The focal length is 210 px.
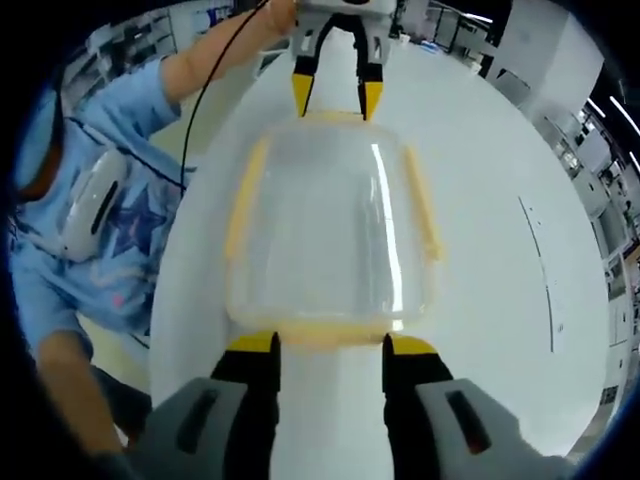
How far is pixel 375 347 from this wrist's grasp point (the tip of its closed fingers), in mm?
68

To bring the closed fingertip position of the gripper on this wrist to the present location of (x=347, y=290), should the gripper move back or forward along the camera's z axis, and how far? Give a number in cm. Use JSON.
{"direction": "forward", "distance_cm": 7.1}

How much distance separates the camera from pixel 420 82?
1.537 ft

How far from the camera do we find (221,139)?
0.29 m

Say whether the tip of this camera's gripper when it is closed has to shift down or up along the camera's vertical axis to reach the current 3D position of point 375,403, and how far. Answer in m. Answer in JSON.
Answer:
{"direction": "down", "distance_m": 0.093}

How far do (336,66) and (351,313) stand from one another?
0.66 metres

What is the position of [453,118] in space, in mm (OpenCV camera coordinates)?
(288, -297, 375)

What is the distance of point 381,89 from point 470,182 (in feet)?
0.69

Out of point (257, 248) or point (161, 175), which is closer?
point (257, 248)

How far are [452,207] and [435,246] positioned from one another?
7.4cm

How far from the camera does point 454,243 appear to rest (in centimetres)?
22.7

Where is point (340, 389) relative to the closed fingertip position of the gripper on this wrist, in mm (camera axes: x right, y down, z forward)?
(-4, 76, 28)

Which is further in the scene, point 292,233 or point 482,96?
point 482,96

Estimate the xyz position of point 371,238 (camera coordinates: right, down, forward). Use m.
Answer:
(0.042, -0.005, 0.226)

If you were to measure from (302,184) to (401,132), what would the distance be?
208mm

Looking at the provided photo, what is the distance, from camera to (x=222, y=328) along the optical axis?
17.2 cm

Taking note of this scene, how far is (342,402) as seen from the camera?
0.15 meters

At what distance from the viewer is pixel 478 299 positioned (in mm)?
197

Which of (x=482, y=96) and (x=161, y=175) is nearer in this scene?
(x=161, y=175)

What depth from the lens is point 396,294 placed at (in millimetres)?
199

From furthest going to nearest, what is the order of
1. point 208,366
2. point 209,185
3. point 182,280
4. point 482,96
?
point 482,96 > point 209,185 > point 182,280 > point 208,366

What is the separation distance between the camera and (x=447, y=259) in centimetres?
21.7

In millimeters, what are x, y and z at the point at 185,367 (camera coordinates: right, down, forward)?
(-151, 128, 148)

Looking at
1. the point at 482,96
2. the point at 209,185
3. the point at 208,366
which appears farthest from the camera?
the point at 482,96

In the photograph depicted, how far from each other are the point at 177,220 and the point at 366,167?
26.3cm

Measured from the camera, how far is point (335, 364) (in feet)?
0.55

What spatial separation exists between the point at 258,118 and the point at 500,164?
0.49m
